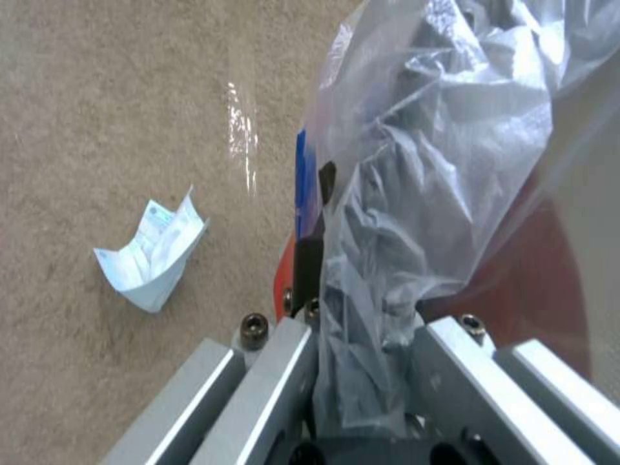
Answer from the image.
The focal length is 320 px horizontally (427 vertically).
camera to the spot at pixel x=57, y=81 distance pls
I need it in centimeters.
Around 38.0 centimeters.
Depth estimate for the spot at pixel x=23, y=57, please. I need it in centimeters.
Around 37.4 centimeters.
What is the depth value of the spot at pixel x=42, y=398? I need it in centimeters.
Around 28.9 centimeters.
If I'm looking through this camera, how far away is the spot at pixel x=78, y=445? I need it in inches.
Around 11.4 inches.
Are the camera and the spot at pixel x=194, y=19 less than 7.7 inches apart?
No.
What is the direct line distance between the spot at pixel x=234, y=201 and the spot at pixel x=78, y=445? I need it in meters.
Around 0.250 meters.
